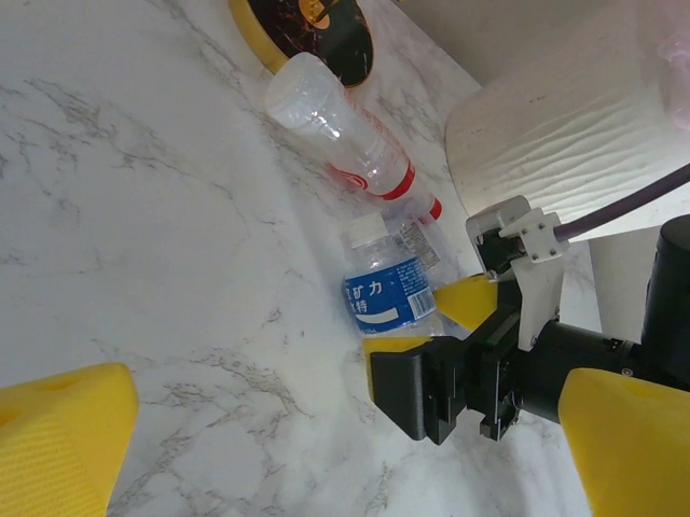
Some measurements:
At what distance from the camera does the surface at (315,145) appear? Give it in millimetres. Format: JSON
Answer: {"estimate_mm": 374}
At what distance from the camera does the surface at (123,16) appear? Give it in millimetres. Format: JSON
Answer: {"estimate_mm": 284}
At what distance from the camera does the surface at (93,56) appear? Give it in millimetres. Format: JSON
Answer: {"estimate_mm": 264}
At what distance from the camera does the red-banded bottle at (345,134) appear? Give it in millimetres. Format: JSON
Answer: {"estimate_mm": 330}
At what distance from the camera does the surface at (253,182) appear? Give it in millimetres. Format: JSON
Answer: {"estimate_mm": 321}
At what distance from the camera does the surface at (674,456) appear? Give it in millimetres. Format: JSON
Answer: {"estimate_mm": 66}
